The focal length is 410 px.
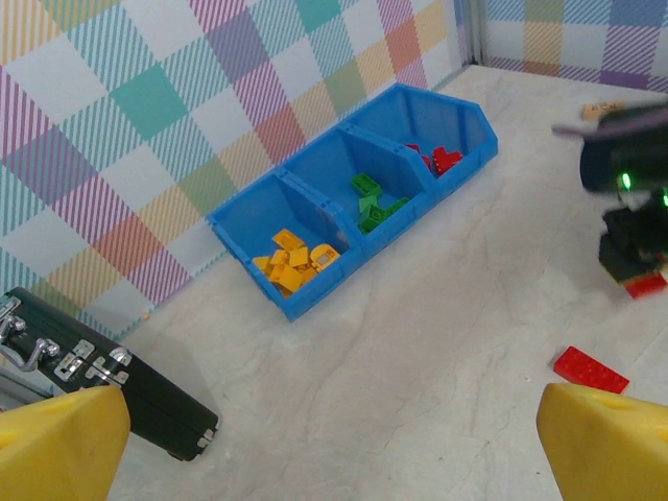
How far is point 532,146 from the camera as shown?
72.8 cm

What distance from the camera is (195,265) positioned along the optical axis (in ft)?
2.675

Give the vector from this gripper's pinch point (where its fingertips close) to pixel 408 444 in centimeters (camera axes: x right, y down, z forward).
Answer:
(9.2, 18.6, 37.7)

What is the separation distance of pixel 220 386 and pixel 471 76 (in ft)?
2.817

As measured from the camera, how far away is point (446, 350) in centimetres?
53.0

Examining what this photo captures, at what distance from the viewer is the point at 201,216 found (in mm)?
782

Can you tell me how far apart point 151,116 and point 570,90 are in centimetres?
78.3

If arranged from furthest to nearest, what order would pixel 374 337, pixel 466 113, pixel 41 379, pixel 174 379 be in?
1. pixel 41 379
2. pixel 466 113
3. pixel 174 379
4. pixel 374 337

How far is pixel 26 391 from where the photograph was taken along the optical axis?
0.709 metres

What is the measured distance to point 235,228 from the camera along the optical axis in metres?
0.736

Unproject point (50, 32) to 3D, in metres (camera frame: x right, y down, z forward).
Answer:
(-0.368, -0.290, 0.537)

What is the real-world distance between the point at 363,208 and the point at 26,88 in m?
0.519

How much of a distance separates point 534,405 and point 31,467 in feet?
1.628

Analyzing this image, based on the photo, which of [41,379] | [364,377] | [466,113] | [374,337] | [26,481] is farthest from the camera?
[41,379]

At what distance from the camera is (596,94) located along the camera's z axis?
76.0 centimetres

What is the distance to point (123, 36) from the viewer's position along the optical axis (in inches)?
23.09

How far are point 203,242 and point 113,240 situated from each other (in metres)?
0.162

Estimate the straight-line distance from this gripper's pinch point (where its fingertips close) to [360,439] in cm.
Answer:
44.2

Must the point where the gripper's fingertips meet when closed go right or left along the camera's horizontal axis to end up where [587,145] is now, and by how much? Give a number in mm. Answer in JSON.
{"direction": "right", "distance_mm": 223}

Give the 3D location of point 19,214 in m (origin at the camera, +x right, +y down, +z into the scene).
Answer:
(-0.460, -0.056, 0.603)

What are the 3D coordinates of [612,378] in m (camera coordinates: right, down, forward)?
(0.300, 0.134, 0.428)

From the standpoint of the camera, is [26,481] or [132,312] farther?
[132,312]

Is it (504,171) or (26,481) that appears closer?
(26,481)

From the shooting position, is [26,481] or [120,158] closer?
[26,481]

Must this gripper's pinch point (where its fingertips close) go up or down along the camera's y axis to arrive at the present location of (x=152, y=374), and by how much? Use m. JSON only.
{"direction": "down", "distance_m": 0.099}

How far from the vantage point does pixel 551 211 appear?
2.038 feet

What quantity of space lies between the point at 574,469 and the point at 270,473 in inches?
19.34
